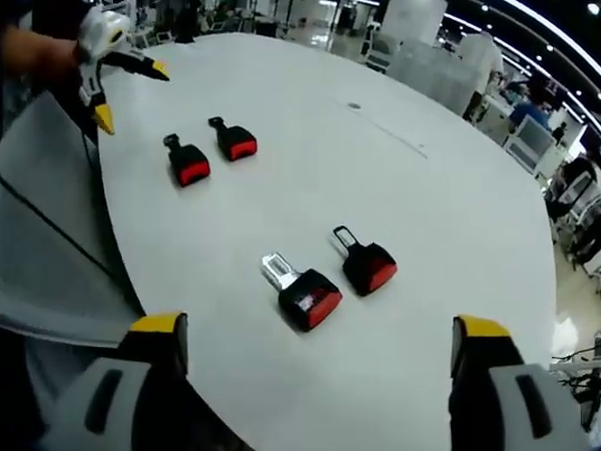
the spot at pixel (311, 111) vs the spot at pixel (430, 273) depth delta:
230 mm
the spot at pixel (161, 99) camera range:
487 mm
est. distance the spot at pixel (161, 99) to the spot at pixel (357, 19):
5249 mm
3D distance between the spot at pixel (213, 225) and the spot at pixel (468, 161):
651 mm
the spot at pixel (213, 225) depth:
281 mm
